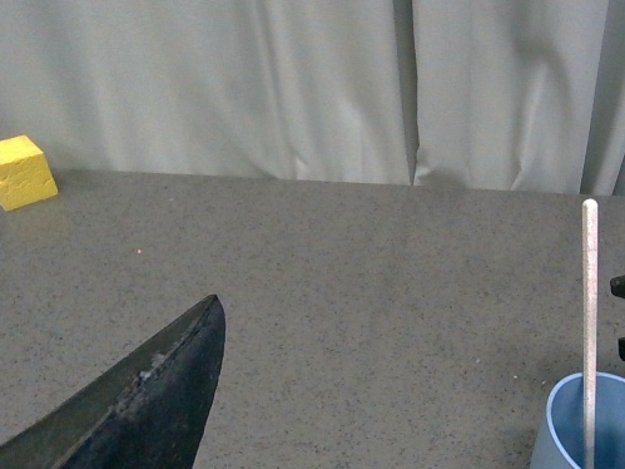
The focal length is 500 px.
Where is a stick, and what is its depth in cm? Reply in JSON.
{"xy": [591, 330], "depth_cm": 28.2}
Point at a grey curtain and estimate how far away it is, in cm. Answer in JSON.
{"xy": [386, 39], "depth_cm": 57.2}
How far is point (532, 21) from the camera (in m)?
0.572
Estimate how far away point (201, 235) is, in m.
0.575
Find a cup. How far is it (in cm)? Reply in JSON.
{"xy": [609, 460], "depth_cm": 33.0}
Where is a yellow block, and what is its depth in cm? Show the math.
Location: (18, 173)
Opposite edges: (6, 140), (28, 205)
Apparent size = √((28 - 6)² + (205 - 140)²) = 69 px
Physical size ≈ 8.2 cm
Depth = focal length · physical size / apparent size = 500 · 8.2 / 69 = 59.4 cm
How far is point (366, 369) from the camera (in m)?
0.427
